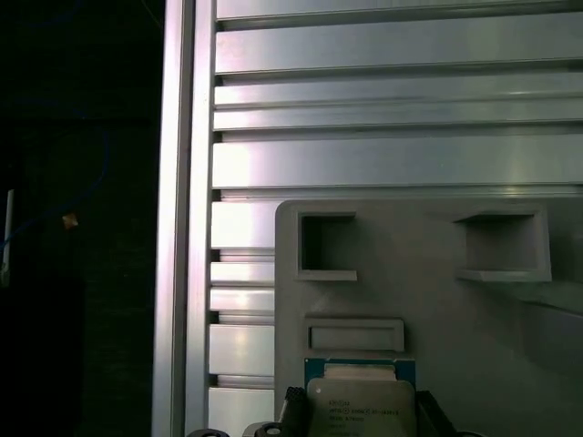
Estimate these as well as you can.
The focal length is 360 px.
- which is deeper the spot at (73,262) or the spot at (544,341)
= spot at (73,262)
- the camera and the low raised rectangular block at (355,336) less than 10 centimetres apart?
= No
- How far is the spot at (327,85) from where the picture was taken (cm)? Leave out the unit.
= 24.3
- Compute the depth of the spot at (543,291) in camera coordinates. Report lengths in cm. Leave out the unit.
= 22.4
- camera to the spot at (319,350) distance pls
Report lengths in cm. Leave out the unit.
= 22.2
